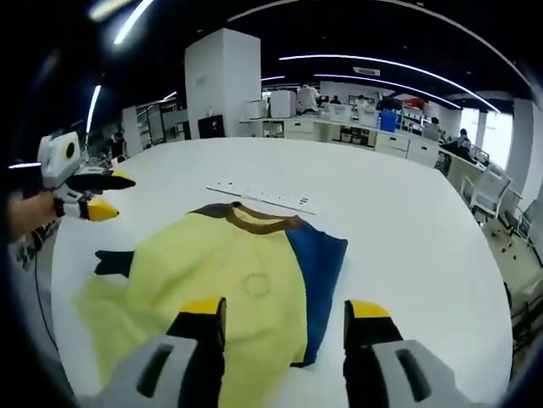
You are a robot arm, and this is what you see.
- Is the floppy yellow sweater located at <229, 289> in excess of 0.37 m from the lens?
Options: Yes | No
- No
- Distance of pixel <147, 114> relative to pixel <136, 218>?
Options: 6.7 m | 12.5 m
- 6.7 m
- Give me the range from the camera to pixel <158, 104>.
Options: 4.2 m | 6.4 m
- 4.2 m
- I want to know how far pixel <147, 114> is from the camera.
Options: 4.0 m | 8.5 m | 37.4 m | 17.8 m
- 4.0 m
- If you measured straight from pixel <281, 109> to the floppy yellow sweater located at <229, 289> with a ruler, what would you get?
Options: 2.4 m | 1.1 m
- 2.4 m
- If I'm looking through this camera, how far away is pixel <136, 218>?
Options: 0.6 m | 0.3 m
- 0.3 m
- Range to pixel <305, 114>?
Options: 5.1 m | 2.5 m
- 2.5 m
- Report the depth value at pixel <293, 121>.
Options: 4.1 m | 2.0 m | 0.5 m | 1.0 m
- 2.0 m
